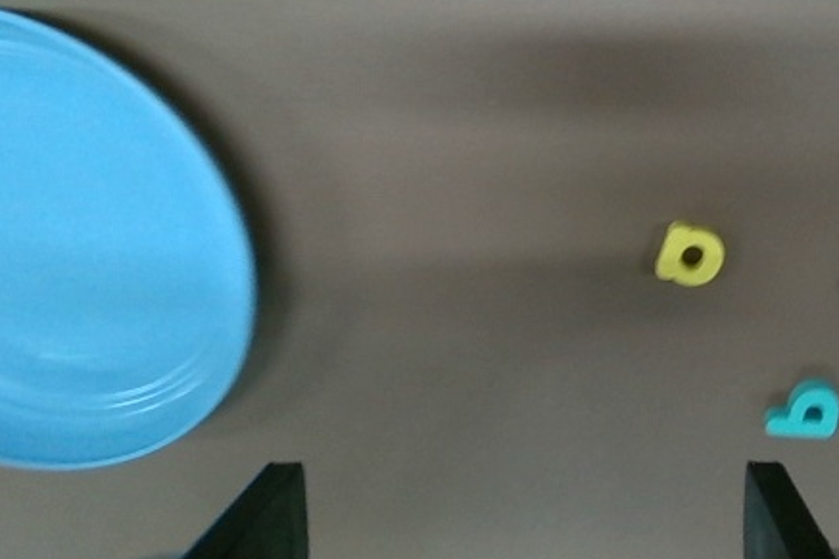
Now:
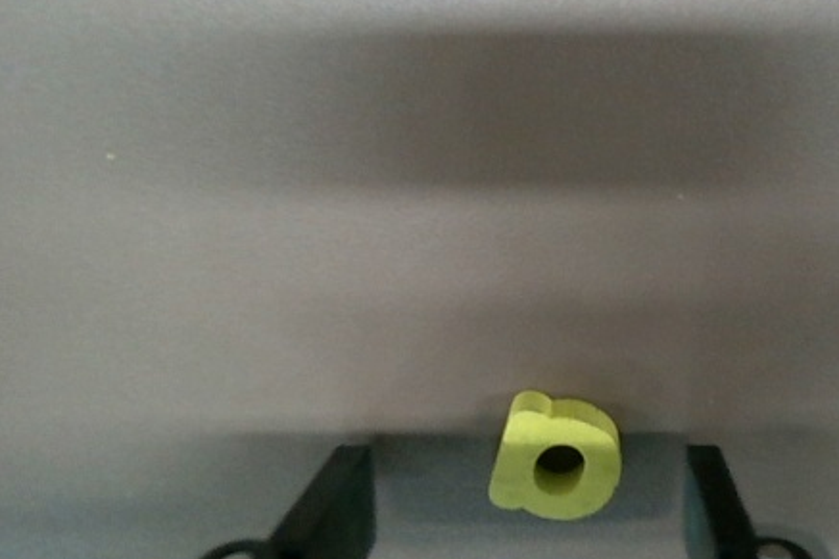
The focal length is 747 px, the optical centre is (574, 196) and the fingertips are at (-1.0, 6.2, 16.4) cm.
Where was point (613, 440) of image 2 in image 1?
[718, 244]
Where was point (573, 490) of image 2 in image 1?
[698, 270]
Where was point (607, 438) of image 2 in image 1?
[715, 243]
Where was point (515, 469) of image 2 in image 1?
[670, 259]
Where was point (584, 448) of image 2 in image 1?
[704, 247]
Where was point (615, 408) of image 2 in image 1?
[717, 228]
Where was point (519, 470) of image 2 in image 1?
[672, 259]
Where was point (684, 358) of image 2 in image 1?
[753, 204]
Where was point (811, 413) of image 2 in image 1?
[812, 233]
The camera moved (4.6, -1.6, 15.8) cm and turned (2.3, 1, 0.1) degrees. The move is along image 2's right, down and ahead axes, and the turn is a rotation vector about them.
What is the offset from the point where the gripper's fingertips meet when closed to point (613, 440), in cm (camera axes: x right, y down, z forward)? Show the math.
Same point in image 1: (718, 244)
Lens distortion: small
With the camera's turn undone = (718, 244) rotated by (-2.3, -1, -0.1) degrees = (705, 274)
Parallax in y = 274 − 440 = -166 px
Pixels from centre = 274 − 196 = 78 px
Depth = (focal length × move down − pixels from centre × move ahead) / parallax = (747 × (-1.6) − 78 × 15.8) / (-166) = (-1195.2 − 1232.4) / (-166) = -2427.6 / (-166) = 14.6 cm
Right of the camera = (x − centre x) × depth / focal length = (613 − 574) × 14.6 / 747 = 0.8 cm
Down from the camera = (y − centre y) × depth / focal length = (440 − 196) × 14.6 / 747 = 4.8 cm
Offset = (right, down, depth) − fingertips = (0.8, 4.8, 14.6) − (-1.0, 6.2, 16.4) = (1.8, -1.4, -1.8) cm
Between the fingers? maybe
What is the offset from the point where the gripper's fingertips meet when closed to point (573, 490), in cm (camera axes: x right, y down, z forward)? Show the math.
Same point in image 1: (698, 270)
Lens distortion: small
With the camera's turn undone = (698, 270) rotated by (-2.3, -1, -0.1) degrees = (685, 300)
Parallax in y = 300 − 490 = -190 px
Pixels from centre = 300 − 196 = 104 px
Depth = (focal length × move down − pixels from centre × move ahead) / parallax = (747 × (-1.6) − 104 × 15.8) / (-190) = (-1195.2 − 1643.2) / (-190) = -2838.4 / (-190) = 14.9 cm
Right of the camera = (x − centre x) × depth / focal length = (573 − 574) × 14.9 / 747 = 0.0 cm
Down from the camera = (y − centre y) × depth / focal length = (490 − 196) × 14.9 / 747 = 5.9 cm
Offset = (right, down, depth) − fingertips = (0.0, 5.9, 14.9) − (-1.0, 6.2, 16.4) = (1.0, -0.3, -1.5) cm
Between the fingers? yes
